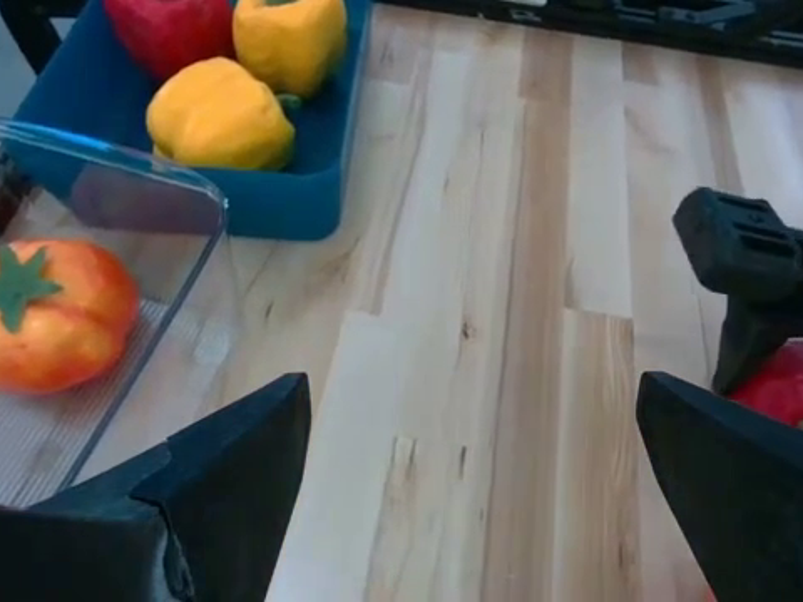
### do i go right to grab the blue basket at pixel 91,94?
No

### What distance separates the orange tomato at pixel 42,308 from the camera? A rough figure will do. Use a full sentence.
In camera coordinates, the orange tomato at pixel 42,308 has a depth of 24cm.

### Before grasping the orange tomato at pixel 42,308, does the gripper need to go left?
Yes

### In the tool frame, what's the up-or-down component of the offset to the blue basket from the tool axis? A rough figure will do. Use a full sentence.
For the arm to point straight at the blue basket, its up/down shift in the gripper's own frame is 7cm up.

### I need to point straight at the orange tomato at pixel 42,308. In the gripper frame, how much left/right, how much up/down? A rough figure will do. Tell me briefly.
It's 18cm left and 3cm down.

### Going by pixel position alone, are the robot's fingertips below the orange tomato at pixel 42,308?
Yes.

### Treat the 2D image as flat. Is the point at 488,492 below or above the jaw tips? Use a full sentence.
The point at 488,492 appears below the jaw tips in the 2D image.

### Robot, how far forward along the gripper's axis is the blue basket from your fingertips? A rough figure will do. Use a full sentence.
In the pointing direction, the distance still to close between the jaws and the blue basket is 29cm.

